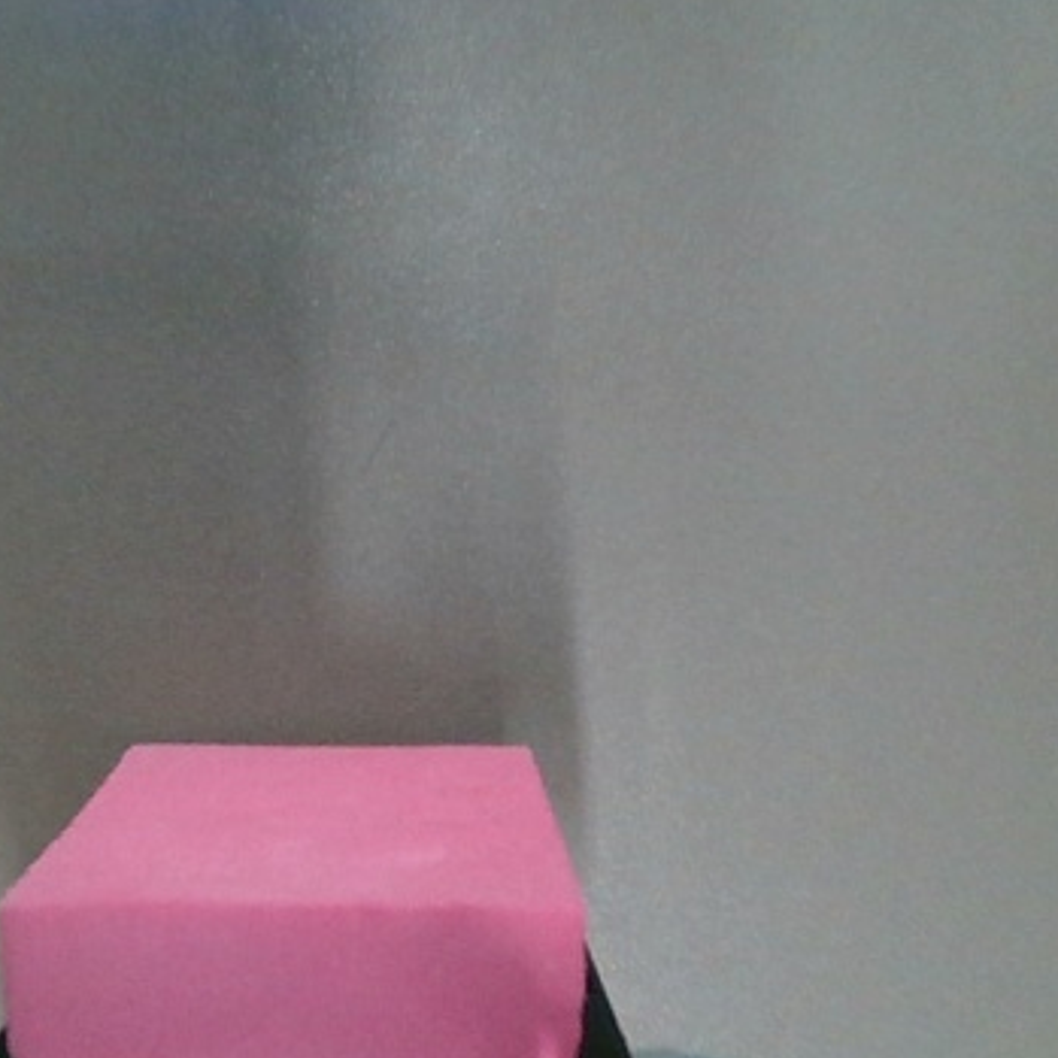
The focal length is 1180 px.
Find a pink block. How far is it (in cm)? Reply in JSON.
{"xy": [295, 965], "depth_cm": 11.4}
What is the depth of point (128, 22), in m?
0.179
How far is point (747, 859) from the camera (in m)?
0.186
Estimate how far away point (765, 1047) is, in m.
0.186
